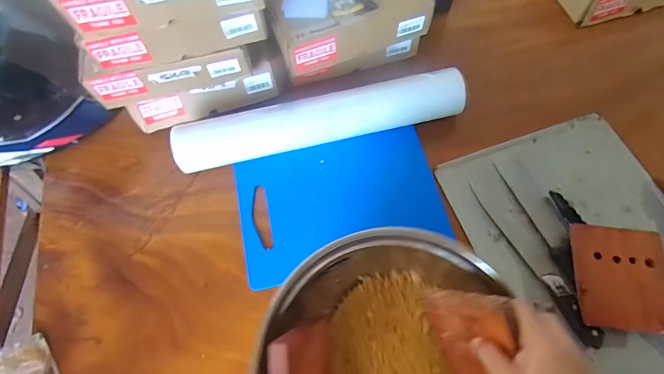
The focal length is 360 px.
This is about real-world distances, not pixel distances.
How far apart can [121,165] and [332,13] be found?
469mm

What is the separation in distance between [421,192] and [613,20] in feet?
1.891

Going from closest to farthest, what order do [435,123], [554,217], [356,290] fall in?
1. [356,290]
2. [554,217]
3. [435,123]

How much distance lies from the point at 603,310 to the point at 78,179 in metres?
0.892

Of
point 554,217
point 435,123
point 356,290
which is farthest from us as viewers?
point 435,123

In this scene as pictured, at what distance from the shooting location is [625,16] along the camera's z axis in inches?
30.05

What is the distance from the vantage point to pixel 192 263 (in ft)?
1.975

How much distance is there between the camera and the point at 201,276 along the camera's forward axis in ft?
1.942

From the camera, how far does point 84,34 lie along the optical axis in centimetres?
50.9

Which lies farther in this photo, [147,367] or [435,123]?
[435,123]

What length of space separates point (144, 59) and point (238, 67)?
0.478 feet

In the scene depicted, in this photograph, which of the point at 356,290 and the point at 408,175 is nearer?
the point at 356,290

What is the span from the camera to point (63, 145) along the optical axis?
26.71 inches

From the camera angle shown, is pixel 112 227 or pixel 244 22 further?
pixel 112 227

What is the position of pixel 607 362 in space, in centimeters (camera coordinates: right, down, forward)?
(38.7, 24.7, 51.3)

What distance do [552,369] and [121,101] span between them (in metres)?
0.722

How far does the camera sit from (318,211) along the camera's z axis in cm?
64.7

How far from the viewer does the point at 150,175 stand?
2.177 ft

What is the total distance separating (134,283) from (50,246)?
0.164 m

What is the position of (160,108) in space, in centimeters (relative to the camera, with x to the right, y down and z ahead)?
(-31.3, -14.3, 66.7)

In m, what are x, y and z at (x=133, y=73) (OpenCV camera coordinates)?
(-0.318, -0.182, 0.584)

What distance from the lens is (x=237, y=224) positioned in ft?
2.048

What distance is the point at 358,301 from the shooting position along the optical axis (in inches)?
20.43
